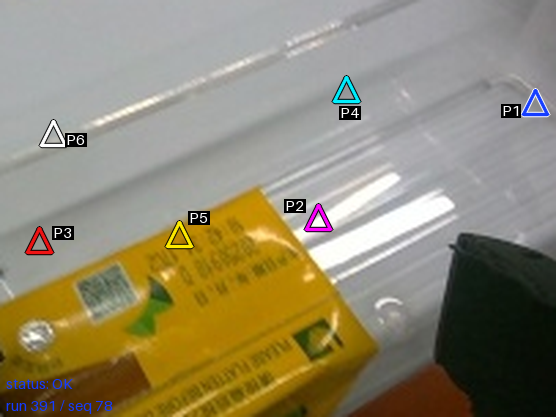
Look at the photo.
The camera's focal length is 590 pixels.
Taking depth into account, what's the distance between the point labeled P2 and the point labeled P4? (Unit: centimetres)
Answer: 7.8
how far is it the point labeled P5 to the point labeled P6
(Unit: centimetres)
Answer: 18.5
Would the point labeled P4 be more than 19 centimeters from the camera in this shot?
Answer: Yep.
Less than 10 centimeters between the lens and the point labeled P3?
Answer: Nope.
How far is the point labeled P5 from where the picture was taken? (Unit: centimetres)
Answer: 11.2
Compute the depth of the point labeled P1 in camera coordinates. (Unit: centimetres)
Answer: 30.7
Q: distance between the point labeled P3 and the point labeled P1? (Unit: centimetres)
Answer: 23.5
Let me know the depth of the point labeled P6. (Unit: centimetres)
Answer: 27.0
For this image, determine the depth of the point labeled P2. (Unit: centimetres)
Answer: 25.6
